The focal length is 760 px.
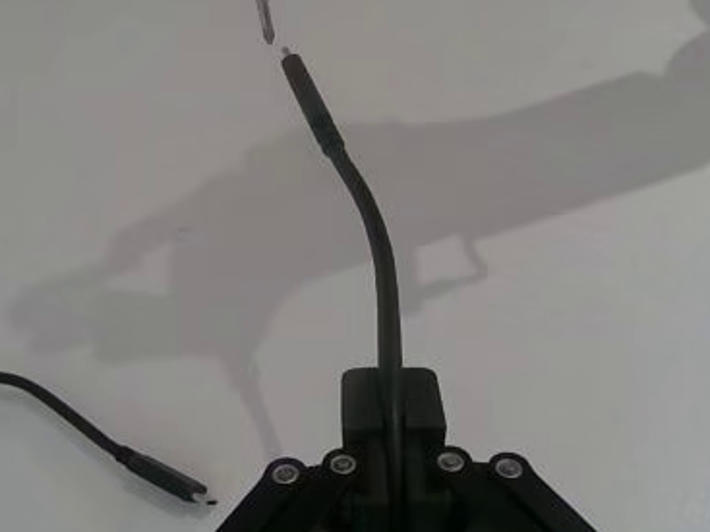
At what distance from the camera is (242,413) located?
0.928 feet

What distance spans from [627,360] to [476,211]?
10.0 centimetres

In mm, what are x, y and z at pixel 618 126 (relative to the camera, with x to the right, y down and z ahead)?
(132, -70, 384)

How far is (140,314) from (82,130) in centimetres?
14.7

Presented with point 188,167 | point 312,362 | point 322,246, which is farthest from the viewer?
point 188,167

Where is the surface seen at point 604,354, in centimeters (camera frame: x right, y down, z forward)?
(9.6, 3.4, 29.0)

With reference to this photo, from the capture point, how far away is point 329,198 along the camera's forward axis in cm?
36.5

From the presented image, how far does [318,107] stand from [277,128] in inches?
0.96

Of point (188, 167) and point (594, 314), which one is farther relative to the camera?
point (188, 167)

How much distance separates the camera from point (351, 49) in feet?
1.496

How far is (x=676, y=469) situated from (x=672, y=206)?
5.32 inches

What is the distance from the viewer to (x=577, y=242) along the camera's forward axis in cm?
33.2

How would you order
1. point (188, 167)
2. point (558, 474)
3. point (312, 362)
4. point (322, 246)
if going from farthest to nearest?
point (188, 167), point (322, 246), point (312, 362), point (558, 474)

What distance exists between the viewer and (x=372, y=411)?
16.1 centimetres

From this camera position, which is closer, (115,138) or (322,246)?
(322,246)

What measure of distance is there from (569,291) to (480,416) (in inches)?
2.87

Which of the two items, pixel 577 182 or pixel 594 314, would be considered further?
pixel 577 182

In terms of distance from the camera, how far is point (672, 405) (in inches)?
10.73

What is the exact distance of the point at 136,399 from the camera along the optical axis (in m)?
0.291

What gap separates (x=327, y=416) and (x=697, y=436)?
0.432ft

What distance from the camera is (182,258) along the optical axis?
13.51 inches

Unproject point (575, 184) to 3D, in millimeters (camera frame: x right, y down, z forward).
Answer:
(103, -38, 358)

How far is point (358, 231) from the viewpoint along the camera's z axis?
0.348 metres
